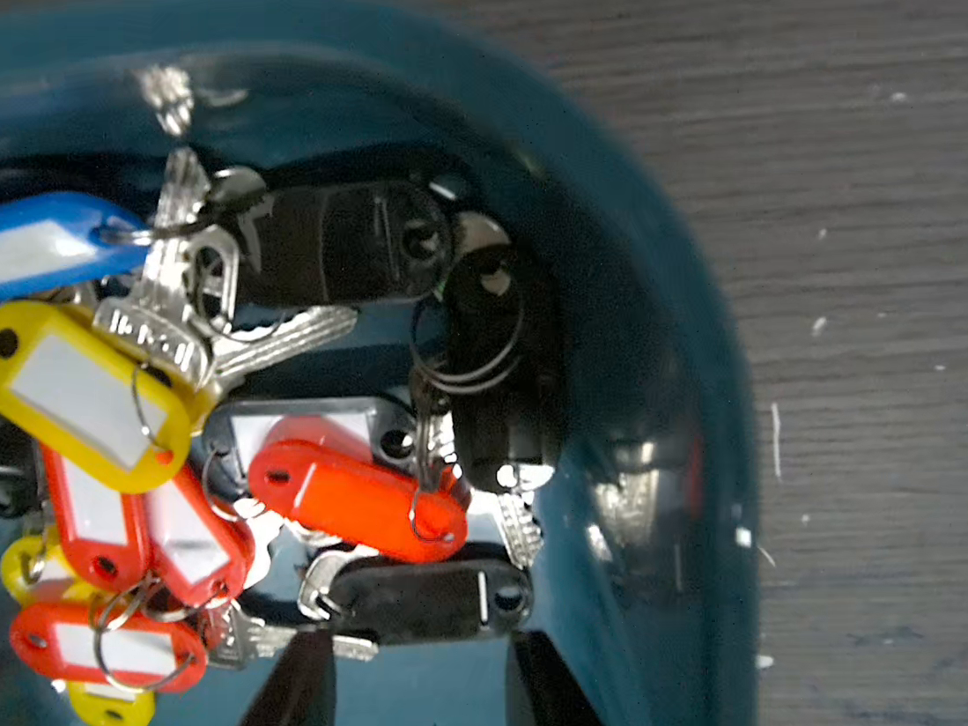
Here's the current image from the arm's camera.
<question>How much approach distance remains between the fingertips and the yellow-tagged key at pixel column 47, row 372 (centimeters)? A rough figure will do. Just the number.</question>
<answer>3</answer>
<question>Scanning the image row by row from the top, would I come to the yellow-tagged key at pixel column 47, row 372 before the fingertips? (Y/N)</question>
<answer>Y</answer>
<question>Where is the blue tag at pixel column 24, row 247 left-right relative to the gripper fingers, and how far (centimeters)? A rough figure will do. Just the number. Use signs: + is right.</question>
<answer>-7</answer>
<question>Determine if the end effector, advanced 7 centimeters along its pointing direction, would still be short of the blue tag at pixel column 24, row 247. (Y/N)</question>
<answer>N</answer>
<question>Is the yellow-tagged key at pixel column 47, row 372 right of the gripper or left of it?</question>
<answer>left</answer>
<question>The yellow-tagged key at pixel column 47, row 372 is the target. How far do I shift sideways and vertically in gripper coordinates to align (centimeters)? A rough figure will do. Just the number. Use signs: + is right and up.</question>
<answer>-8, 3</answer>
